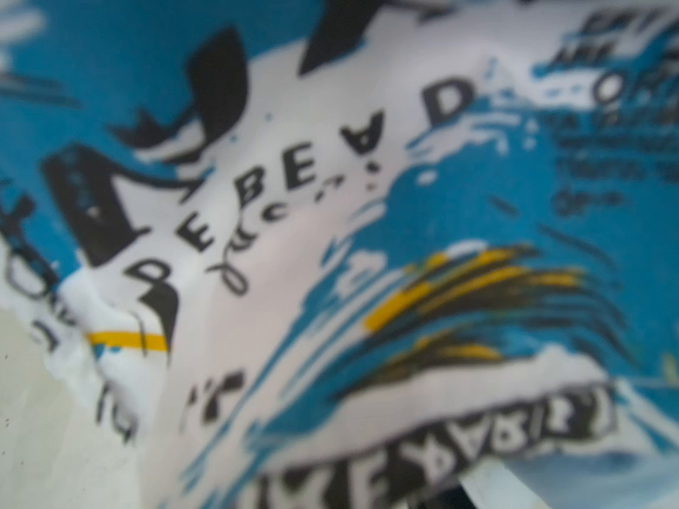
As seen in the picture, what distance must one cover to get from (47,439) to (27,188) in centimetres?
18.1

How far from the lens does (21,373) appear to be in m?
0.174

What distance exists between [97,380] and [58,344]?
0.011 m

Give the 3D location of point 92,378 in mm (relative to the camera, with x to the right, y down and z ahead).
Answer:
(-55, 26, 67)

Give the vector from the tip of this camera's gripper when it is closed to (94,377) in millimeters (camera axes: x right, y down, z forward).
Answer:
(-60, -29, -25)

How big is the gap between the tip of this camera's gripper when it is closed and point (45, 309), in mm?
85

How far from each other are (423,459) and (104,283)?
0.066 m

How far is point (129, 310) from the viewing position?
66mm

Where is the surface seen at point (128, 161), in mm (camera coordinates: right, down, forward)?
(-33, -14, 48)

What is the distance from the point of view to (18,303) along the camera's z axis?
64mm

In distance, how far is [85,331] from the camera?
0.219ft

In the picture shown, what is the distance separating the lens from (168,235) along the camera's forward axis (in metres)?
0.056

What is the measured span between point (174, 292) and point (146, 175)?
2.4 centimetres

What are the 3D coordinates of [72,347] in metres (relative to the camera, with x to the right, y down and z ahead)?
(-0.059, 0.019, 0.066)

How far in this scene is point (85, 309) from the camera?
0.065 meters

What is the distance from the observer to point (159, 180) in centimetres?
5.0

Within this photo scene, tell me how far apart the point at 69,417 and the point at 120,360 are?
0.474 ft

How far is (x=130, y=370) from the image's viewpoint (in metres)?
0.066

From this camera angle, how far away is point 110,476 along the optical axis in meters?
0.143
